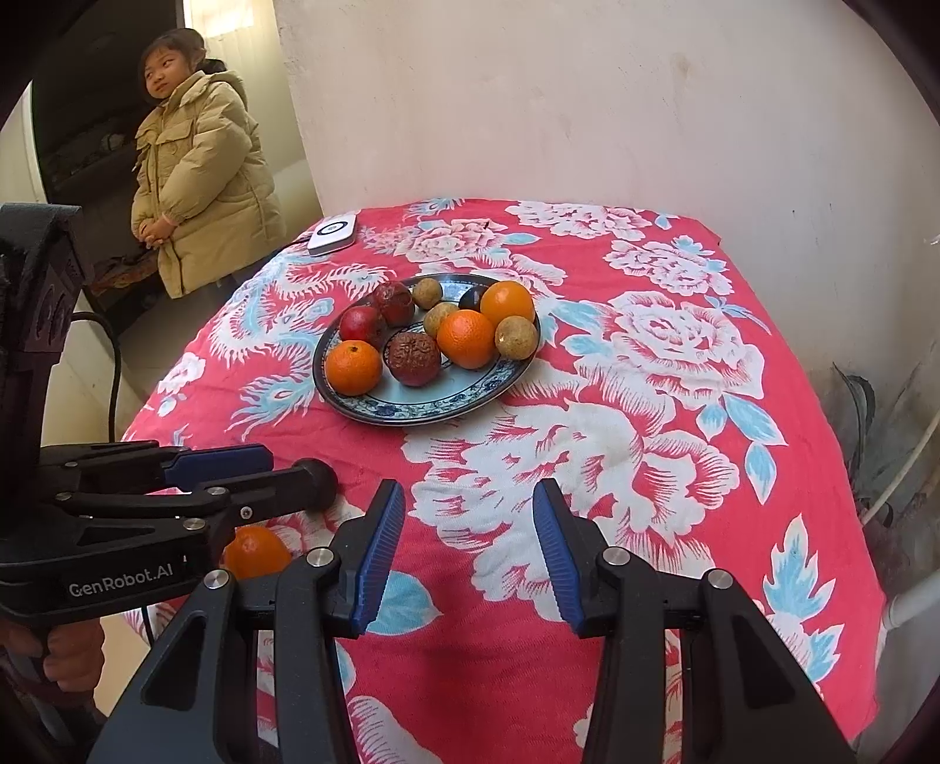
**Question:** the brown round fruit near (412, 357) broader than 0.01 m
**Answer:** yes

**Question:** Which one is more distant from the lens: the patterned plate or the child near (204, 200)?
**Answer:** child

